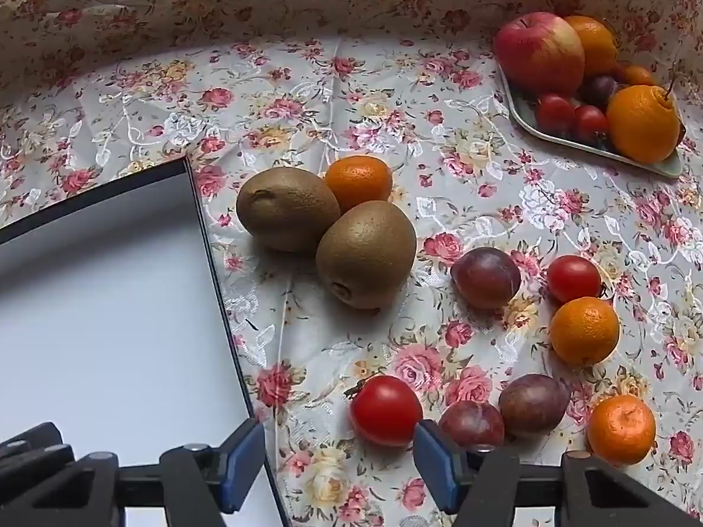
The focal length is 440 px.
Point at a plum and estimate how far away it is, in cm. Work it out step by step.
Location: (485, 277)
Endpoints: (467, 252), (507, 305)
Apparent size = √((507 - 467)² + (305 - 252)²) = 66 px
Real size ≈ 3.6 cm
Depth = focal length × real size / apparent size = 440 × 3.6 / 66 = 24.0 cm
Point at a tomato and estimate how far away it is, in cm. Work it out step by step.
Location: (386, 410)
Endpoints: (370, 442), (401, 379)
Apparent size = √((401 - 370)² + (442 - 379)²) = 70 px
Real size ≈ 3.3 cm
Depth = focal length × real size / apparent size = 440 × 3.3 / 70 = 20.7 cm
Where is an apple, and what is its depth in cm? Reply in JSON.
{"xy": [541, 53], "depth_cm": 25.5}
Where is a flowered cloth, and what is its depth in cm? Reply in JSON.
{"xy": [330, 96], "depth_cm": 28.8}
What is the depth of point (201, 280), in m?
0.239
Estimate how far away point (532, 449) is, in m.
0.218
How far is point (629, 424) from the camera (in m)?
0.195
